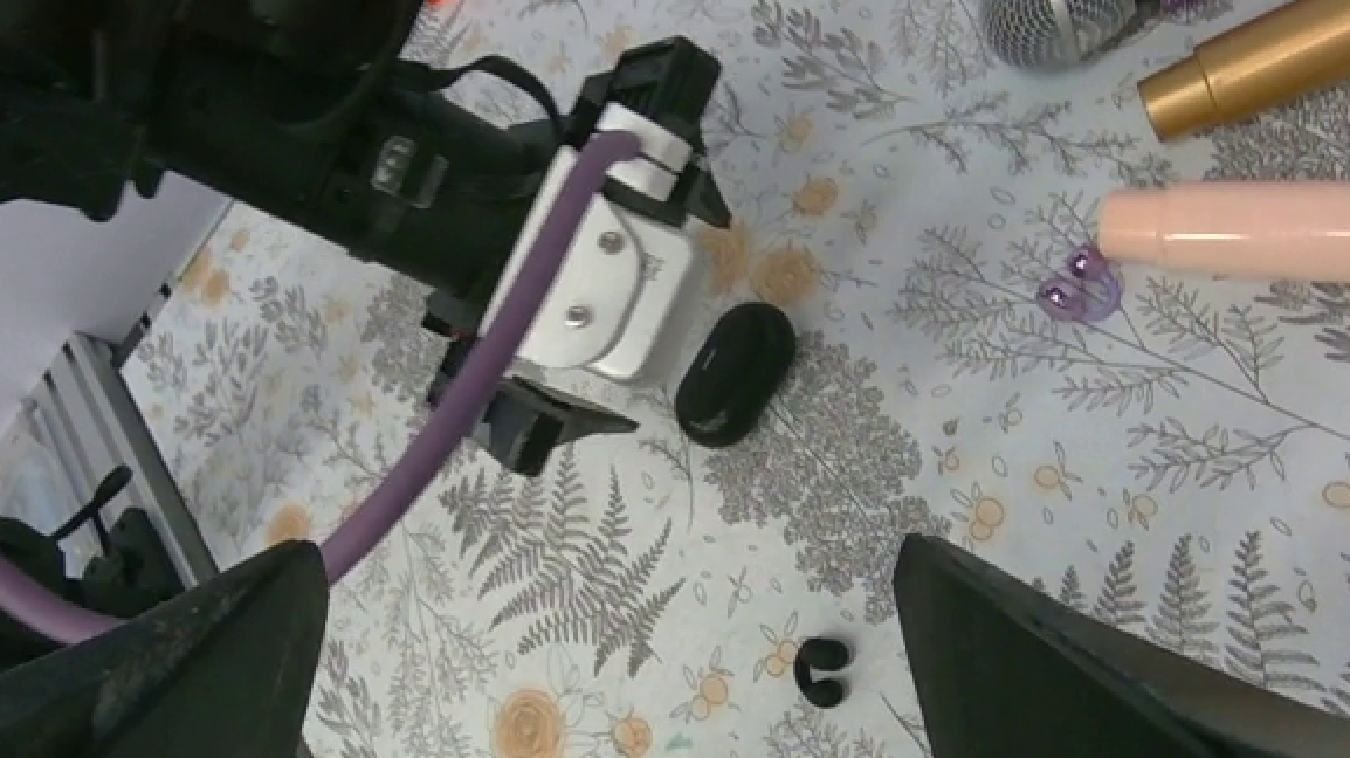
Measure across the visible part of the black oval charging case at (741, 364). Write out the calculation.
Real size ≈ 6.7 cm
Opposite edges: (694, 441), (776, 308)
Size in the image = √((776 − 694)² + (441 − 308)²) = 156 px
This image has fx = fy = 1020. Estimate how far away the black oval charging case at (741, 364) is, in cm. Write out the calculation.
Depth = focal length × real size / size in the image = 1020 × 6.7 / 156 = 43.8 cm
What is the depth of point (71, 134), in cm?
25.2
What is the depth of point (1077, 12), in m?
0.37
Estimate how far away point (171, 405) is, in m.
0.71
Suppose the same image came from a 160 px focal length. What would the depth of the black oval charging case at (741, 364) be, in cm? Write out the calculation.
Depth = focal length × real size / size in the image = 160 × 6.7 / 156 = 6.9 cm
